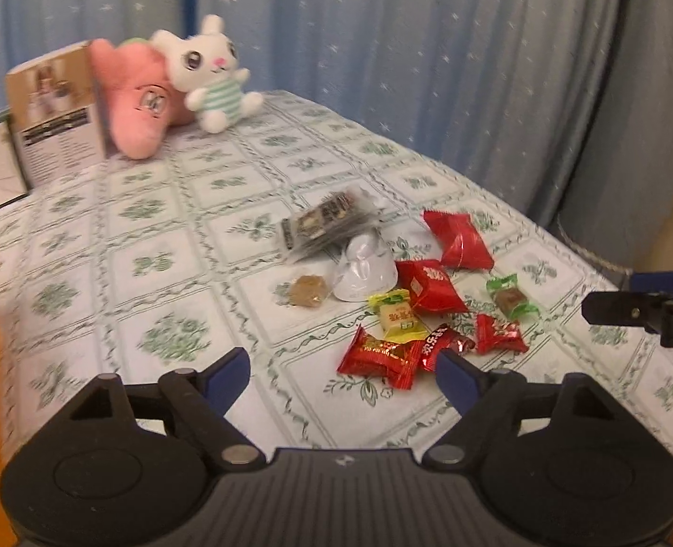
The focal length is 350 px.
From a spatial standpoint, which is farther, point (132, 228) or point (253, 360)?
point (132, 228)

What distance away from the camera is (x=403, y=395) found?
206 millimetres

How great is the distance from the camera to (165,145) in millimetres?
453

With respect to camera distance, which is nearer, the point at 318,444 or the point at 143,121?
the point at 318,444

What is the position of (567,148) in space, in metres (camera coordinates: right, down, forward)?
(0.787, -0.426, 0.968)

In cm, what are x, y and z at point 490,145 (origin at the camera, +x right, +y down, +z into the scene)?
(49.5, -41.1, 101.6)

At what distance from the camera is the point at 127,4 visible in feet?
1.421

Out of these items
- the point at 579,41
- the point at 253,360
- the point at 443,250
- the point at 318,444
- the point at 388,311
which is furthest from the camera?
the point at 579,41

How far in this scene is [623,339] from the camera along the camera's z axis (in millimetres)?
236

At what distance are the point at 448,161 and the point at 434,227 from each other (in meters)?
0.861

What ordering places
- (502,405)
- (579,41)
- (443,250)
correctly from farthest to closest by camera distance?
1. (579,41)
2. (443,250)
3. (502,405)

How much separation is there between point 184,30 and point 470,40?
72.6 centimetres

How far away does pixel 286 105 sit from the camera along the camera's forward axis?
1.935 ft

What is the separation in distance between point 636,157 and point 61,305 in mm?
1277

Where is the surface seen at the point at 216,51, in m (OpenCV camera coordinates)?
(-0.175, -0.318, 0.416)

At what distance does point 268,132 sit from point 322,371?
39.2 centimetres

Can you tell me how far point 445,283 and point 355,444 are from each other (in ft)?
0.412

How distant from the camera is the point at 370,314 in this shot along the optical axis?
0.253m

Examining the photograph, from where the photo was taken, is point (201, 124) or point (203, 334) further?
point (201, 124)

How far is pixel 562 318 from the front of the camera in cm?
25.4

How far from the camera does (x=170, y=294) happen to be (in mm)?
253

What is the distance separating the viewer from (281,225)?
0.300 m

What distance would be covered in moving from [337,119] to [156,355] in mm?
456
